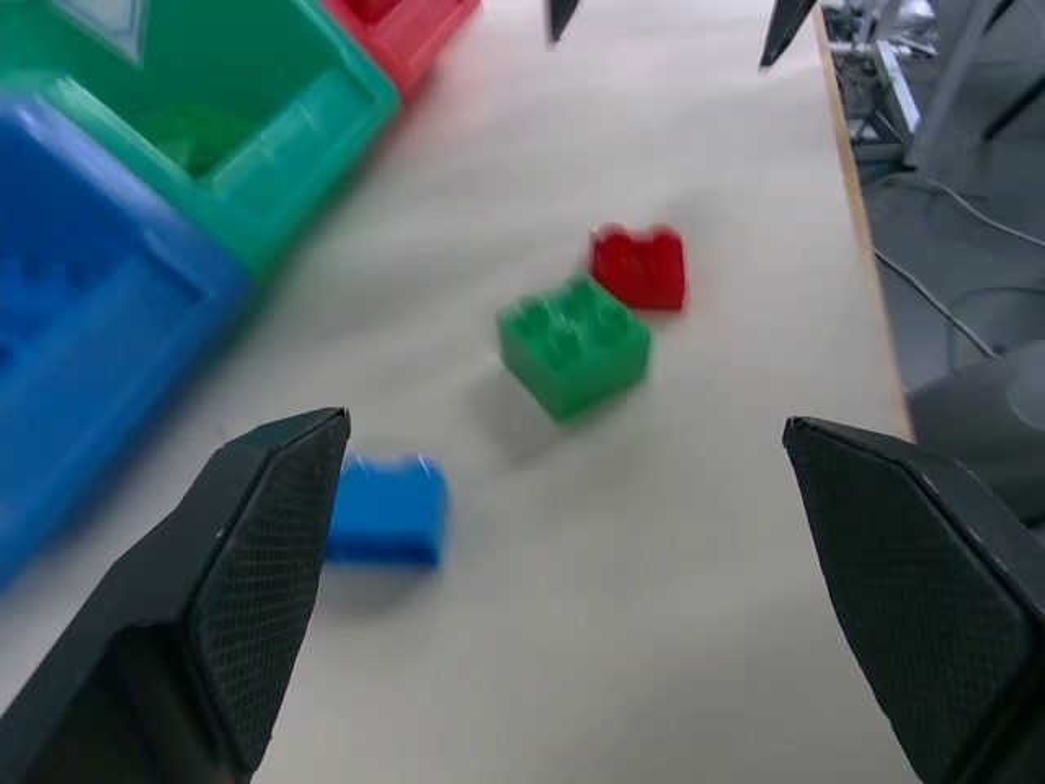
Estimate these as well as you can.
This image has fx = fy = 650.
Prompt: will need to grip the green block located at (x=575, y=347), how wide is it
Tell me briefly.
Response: Close to 3.8 centimeters.

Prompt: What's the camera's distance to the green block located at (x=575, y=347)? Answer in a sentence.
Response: The green block located at (x=575, y=347) sits about 17.9 centimeters away.

